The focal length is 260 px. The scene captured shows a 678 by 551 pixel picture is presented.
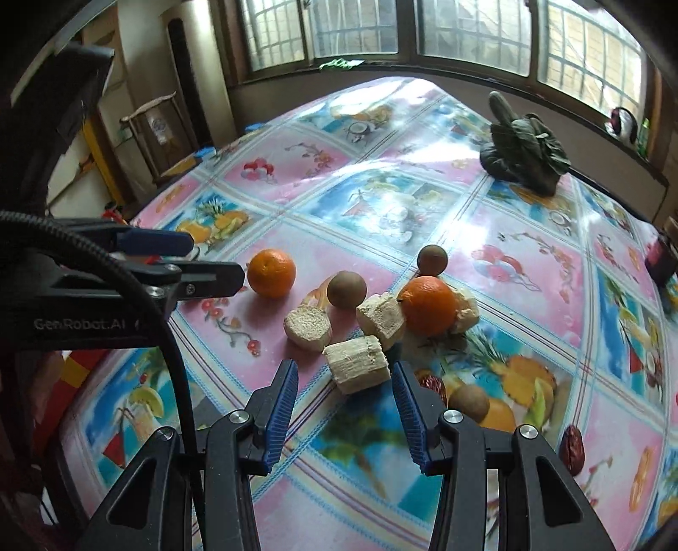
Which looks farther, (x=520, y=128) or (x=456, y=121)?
(x=456, y=121)

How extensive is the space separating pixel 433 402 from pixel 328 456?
66mm

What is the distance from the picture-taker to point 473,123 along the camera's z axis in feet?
1.16

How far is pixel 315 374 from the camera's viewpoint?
0.14 metres

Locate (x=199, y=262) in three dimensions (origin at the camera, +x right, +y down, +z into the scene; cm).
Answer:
(-6.6, -1.8, 10.9)

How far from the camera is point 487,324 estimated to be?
153 millimetres

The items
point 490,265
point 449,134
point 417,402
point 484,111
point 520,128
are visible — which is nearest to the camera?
point 417,402

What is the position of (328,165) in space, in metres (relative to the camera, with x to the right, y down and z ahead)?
(-0.016, -0.171, 0.299)

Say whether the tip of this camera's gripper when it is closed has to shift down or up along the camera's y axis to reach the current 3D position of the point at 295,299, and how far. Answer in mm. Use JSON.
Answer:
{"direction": "up", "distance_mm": 38}

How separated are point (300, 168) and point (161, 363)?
26.9 cm

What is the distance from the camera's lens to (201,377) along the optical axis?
0.15m

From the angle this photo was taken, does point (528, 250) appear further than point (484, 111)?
No

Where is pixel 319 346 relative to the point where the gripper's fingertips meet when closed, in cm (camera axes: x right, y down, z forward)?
(-1.3, -1.1, 1.7)

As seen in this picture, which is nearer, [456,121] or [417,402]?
[417,402]

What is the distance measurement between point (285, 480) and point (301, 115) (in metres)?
0.45

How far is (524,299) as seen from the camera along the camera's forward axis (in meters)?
0.16

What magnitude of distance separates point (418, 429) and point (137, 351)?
8.16 inches

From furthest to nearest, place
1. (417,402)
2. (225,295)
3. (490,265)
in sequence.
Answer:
(490,265) > (225,295) > (417,402)

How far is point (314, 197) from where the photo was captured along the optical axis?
0.26 m

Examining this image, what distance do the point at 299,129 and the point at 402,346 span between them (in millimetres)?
336

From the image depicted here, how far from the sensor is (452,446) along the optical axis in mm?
64

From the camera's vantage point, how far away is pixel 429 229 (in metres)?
0.21

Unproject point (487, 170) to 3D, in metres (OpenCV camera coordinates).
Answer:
(0.199, -0.178, 0.283)

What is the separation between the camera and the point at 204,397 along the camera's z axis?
138mm

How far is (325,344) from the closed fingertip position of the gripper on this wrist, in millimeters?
25

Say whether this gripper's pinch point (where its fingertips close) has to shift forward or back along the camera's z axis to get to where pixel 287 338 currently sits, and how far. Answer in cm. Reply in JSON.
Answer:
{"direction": "forward", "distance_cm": 3.2}

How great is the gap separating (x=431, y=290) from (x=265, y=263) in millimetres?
103
